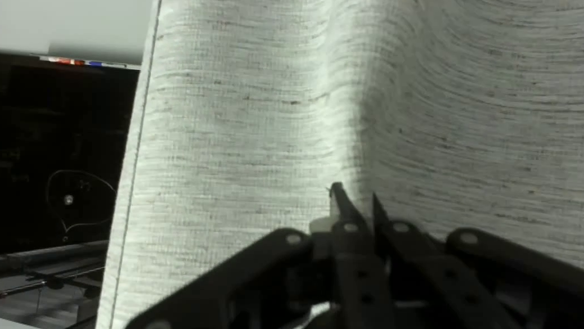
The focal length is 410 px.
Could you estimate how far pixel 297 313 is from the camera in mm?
124

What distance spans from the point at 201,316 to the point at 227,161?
0.325 ft

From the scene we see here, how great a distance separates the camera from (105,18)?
1413 mm

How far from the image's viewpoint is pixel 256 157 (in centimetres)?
18.4

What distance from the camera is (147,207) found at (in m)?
0.180

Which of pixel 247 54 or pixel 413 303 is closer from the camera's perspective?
pixel 413 303

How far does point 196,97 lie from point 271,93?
0.034m

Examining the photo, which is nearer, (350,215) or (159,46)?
(350,215)

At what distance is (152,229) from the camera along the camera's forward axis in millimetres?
178

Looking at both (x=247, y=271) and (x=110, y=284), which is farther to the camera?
(x=110, y=284)

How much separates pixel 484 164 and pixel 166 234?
5.62 inches

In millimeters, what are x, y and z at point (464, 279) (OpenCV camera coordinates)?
(40, 26, 98)

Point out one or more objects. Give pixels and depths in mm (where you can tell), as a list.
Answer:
- curtain (249, 122): 186 mm
- dark glossy panel (25, 177)

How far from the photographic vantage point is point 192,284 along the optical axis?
0.101 m

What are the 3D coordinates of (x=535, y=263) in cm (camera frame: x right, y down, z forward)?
(6.3, 2.6, 11.1)

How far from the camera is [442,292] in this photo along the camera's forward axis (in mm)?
93

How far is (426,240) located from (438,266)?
22 millimetres

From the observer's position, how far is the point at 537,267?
4.31 inches
